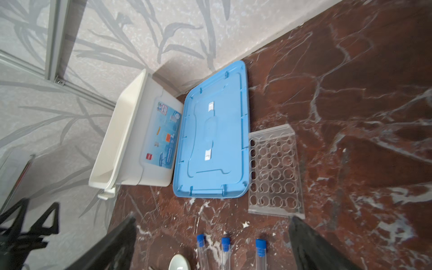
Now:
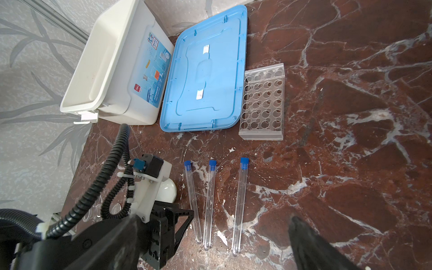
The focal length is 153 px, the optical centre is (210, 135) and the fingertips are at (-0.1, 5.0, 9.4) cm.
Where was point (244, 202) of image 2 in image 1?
out of view
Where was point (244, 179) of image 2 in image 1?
[263, 268]
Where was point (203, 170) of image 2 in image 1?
[216, 248]
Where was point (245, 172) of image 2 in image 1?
[264, 260]
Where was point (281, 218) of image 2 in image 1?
out of view
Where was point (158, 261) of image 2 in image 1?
out of view
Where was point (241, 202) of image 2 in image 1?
out of view
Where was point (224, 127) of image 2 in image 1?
[234, 196]
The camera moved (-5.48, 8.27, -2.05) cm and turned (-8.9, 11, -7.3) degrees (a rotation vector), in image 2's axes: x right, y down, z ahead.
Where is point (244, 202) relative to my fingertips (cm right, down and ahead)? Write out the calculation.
Match in image 1: out of view, so can't triangulate
Depth ≈ 27.8 cm
Right of the camera ≈ 6.1 cm
Down from the camera ≈ 11.4 cm
Offset = (right, down, depth) - fingertips = (6.1, 11.4, 27.8) - (-0.1, 5.0, 9.4) = (6.2, 6.4, 18.4) cm
Between the fingers? no
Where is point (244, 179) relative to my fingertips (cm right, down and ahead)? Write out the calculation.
Match in image 1: (263, 268)
Lens distortion: small
With the camera's turn undone = (263, 268) rotated by (8.9, -11, 7.3) degrees = (215, 230)
Parallax in y = 230 - 179 = 51 px
Pixels from centre = 230 - 135 = 95 px
Depth = (focal length * move down - pixels from centre * move ahead) / parallax = (153 * 8.27 - 95 * (-2.05)) / 51 = (1265.31 - (-194.75)) / 51 = 1460.06 / 51 = 28.6 cm
Right of the camera ≈ 6.4 cm
Down from the camera ≈ 7.6 cm
Offset = (right, down, depth) - fingertips = (6.4, 7.6, 28.6) - (-0.1, 5.0, 9.4) = (6.5, 2.6, 19.2) cm
Between the fingers? no
